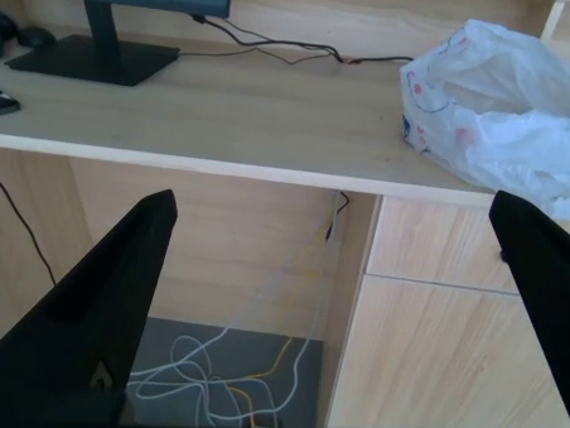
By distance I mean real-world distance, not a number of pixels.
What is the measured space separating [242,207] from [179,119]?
537 mm

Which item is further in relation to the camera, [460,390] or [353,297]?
[460,390]

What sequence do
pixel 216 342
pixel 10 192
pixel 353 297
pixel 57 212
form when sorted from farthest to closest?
pixel 216 342 → pixel 57 212 → pixel 10 192 → pixel 353 297

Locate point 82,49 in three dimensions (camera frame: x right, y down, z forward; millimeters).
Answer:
(-338, -275, 725)

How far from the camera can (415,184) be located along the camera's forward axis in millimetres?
454

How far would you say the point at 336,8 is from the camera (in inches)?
30.76

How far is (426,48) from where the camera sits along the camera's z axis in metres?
0.806

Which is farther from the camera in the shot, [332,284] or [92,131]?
[332,284]

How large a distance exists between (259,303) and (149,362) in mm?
370

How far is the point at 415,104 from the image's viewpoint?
0.463 m

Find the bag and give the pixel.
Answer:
(508,111)

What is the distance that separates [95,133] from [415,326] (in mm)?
489

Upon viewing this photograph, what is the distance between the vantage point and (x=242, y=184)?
103.9 cm

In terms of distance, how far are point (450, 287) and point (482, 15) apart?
1.752 ft

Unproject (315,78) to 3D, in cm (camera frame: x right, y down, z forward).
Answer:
(5.5, -22.8, 71.5)

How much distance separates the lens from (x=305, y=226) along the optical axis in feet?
3.576

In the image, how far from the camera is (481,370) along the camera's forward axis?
62.6cm

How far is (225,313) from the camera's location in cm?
134.1
